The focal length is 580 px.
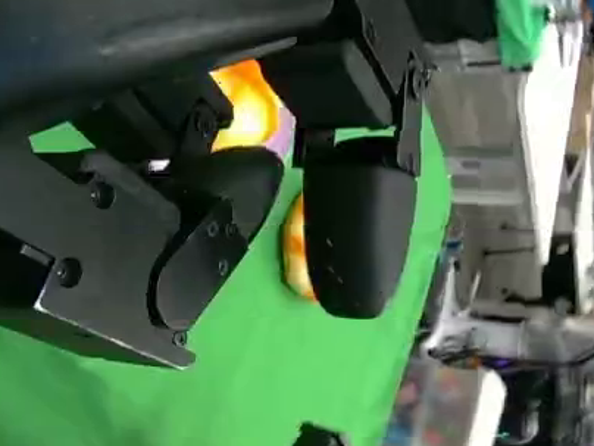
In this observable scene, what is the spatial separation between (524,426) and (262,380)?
254.3cm

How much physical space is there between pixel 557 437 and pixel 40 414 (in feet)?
9.73

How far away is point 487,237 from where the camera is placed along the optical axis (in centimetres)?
377.9

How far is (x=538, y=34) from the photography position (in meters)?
1.11

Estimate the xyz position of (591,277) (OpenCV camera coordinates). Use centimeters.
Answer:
(145.5, 27.3, 277.3)

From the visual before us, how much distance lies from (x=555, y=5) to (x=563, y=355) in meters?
2.02

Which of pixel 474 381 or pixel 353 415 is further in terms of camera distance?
pixel 474 381

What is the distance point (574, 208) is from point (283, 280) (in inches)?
95.87

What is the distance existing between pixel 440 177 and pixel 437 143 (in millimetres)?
53

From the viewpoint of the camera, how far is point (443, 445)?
222.4cm

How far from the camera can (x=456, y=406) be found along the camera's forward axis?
2.28 m

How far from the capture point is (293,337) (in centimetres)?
54.3

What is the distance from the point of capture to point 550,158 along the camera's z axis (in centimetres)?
157.8

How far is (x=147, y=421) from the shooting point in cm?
39.8

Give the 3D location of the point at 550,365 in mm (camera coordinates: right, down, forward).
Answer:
(1178, 667, 2652)

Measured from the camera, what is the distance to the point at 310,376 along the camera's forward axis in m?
0.57

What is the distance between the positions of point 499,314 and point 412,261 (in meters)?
2.35

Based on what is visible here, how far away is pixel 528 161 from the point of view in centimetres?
133.7

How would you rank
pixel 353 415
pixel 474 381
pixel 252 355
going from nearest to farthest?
pixel 252 355
pixel 353 415
pixel 474 381

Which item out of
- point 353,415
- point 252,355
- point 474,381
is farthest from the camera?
point 474,381

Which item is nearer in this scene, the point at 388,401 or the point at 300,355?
the point at 300,355

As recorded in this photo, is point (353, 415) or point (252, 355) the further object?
point (353, 415)

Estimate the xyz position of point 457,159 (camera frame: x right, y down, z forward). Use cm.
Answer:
(45.2, -17.8, 159.4)
